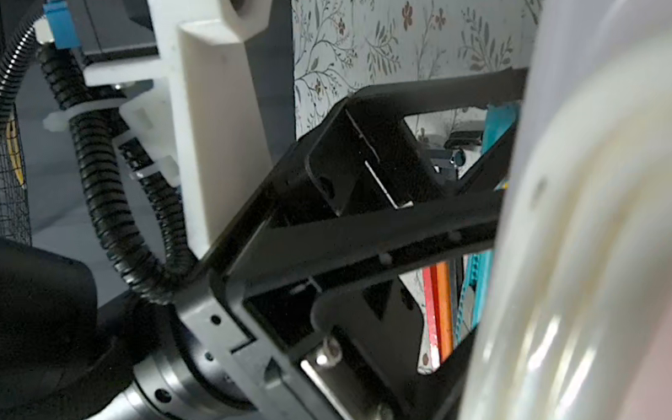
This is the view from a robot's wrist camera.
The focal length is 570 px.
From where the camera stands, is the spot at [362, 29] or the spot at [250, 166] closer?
spot at [250, 166]
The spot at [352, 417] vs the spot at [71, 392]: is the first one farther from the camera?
no
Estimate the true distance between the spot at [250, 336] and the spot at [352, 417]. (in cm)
2.9
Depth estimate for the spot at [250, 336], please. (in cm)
13.6
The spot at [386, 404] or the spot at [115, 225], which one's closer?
spot at [386, 404]
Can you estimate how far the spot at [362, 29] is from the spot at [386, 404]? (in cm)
36.4
